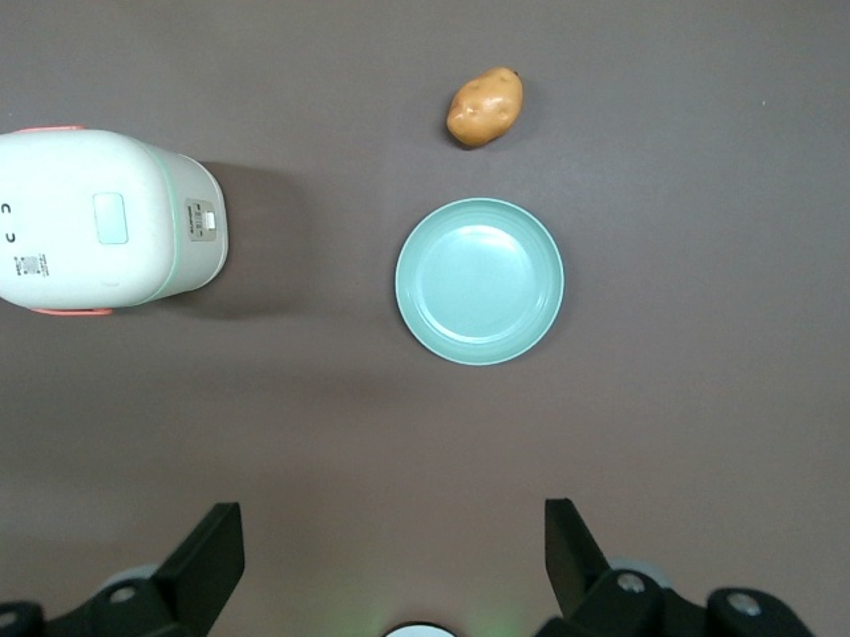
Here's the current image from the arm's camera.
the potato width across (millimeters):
90
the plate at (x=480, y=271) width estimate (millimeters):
196
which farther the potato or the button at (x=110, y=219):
potato
